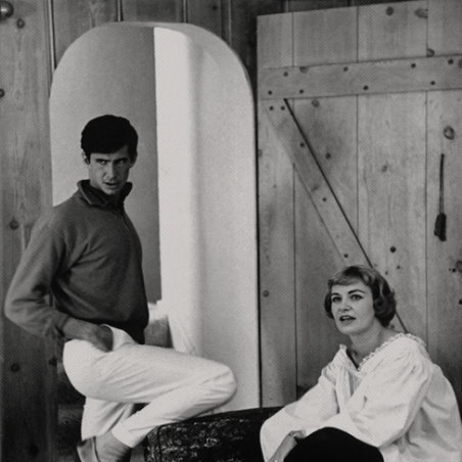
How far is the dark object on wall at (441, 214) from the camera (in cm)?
417.6
